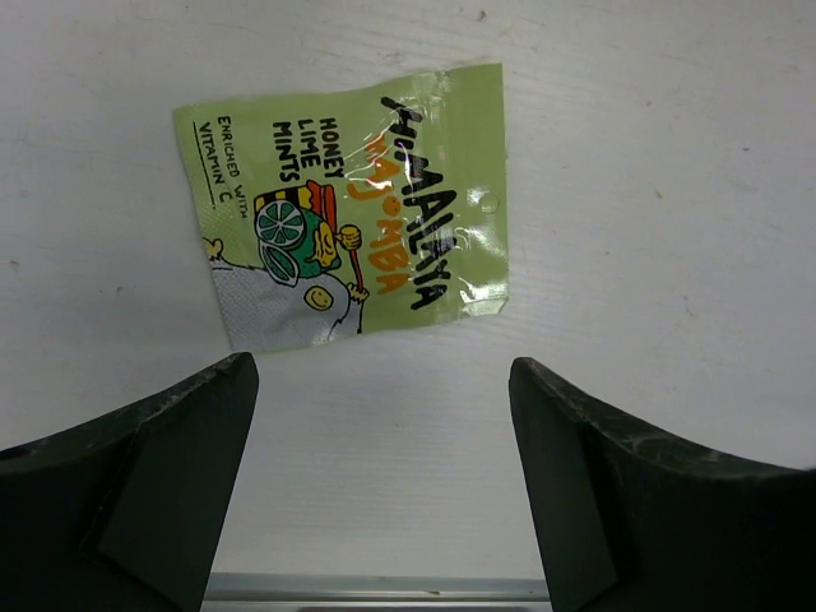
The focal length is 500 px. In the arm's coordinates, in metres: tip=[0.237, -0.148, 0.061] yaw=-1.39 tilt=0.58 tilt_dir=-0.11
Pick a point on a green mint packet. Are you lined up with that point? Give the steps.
Green mint packet: pixel (349, 211)
Where the gripper would land: (364, 319)
Gap right in the image ≈ -0.004 m
Gap up in the image ≈ 0.041 m
Image right, in the arm's axes = (cos(yaw), sin(yaw)) = (cos(-1.39), sin(-1.39)) = (0.180, -0.984)
Image up, in the arm's axes = (-sin(yaw), cos(yaw)) = (0.984, 0.180)
Move = gap right × image right + gap up × image up = -0.004 × (0.180, -0.984) + 0.041 × (0.984, 0.180) = (0.040, 0.011) m
New position = tip + move = (0.237, -0.148) + (0.040, 0.011) = (0.277, -0.137) m
Length of the move = √(0.040² + 0.011²) = 0.041 m
Lined up (within 0.02 m)? 0.041 ≥ 0.02, so no
